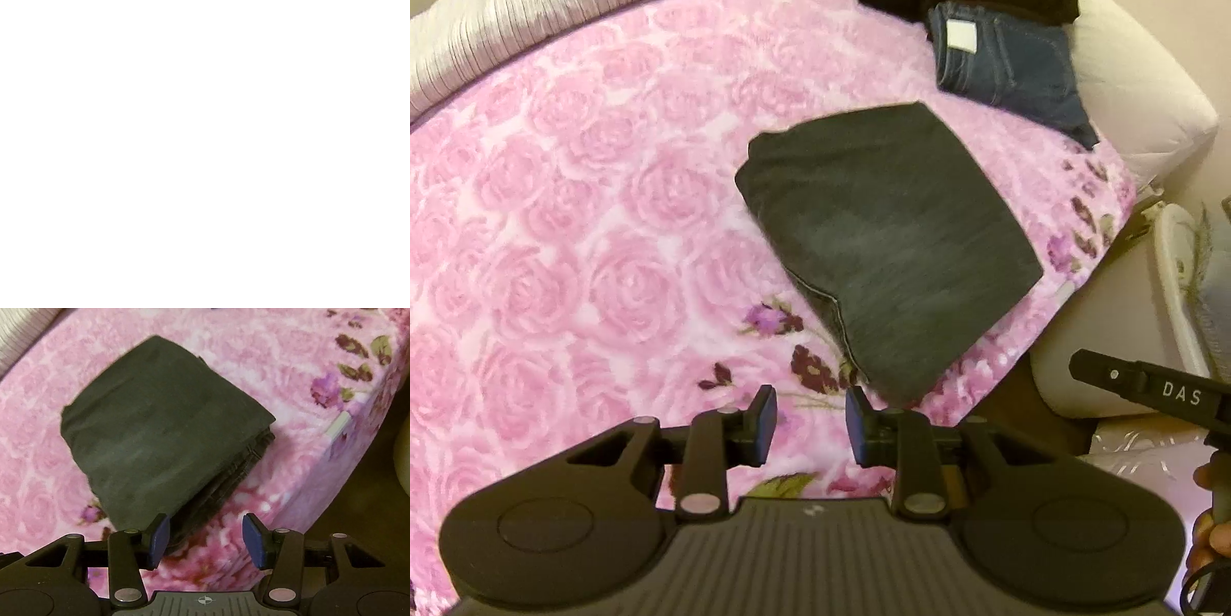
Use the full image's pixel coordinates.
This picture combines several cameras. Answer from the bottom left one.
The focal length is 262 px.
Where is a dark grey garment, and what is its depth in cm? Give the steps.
Position in the image: (163, 430)
Opposite edges: (102, 508), (213, 370)
Span in pixels = √((213 - 102)² + (508 - 370)²) = 177 px
Actual span ≈ 22.7 cm
Distance = focal length · actual span / span in pixels = 262 · 22.7 / 177 = 33.6 cm
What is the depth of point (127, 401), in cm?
35.3
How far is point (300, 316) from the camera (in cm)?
43.9
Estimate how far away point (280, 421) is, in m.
0.337
